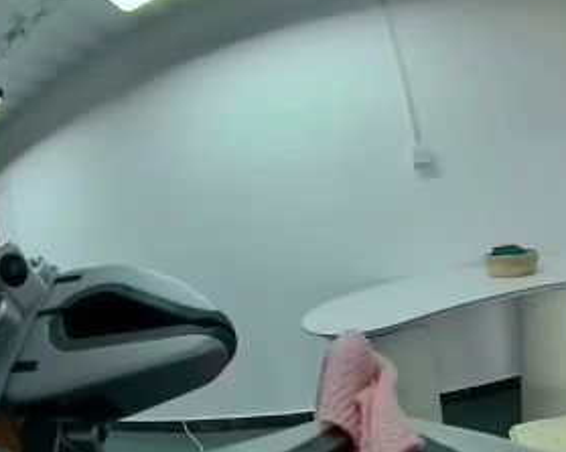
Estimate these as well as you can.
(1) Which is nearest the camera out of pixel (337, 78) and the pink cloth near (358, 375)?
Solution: The pink cloth near (358, 375)
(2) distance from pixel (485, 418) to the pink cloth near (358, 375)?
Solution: Approx. 164 centimeters
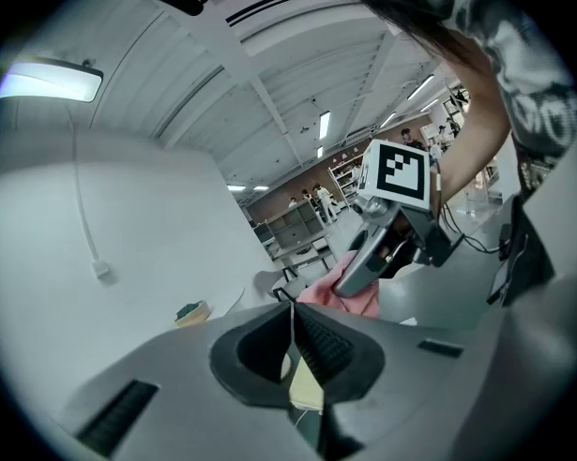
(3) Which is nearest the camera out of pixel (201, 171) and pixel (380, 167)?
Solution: Pixel (380, 167)
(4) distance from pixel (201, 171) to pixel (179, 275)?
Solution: Approx. 154 centimeters
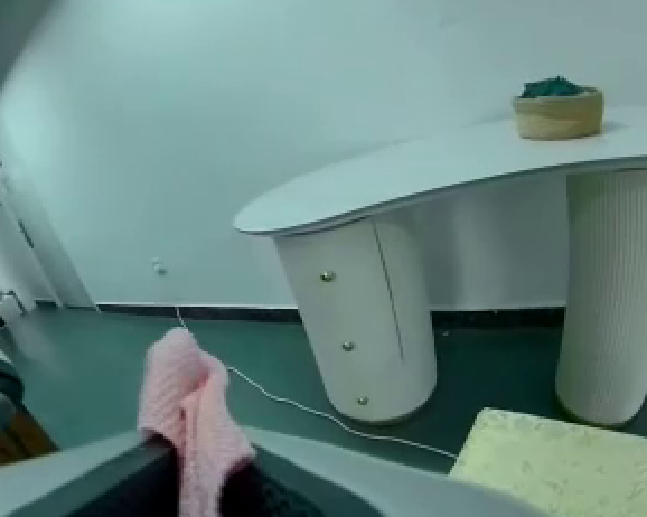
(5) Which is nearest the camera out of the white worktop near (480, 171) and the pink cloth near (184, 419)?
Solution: The pink cloth
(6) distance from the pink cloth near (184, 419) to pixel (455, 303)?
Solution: Approx. 145 centimeters
